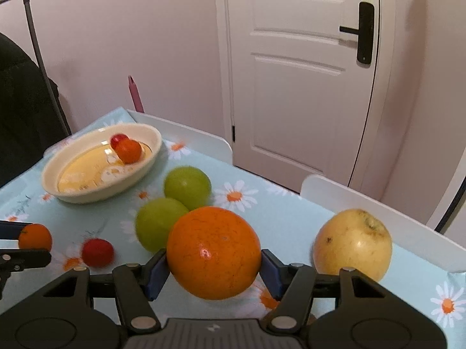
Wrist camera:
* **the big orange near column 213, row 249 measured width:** 50 millimetres
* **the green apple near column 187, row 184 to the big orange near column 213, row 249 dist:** 134 millimetres
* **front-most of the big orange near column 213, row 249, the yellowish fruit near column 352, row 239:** the big orange
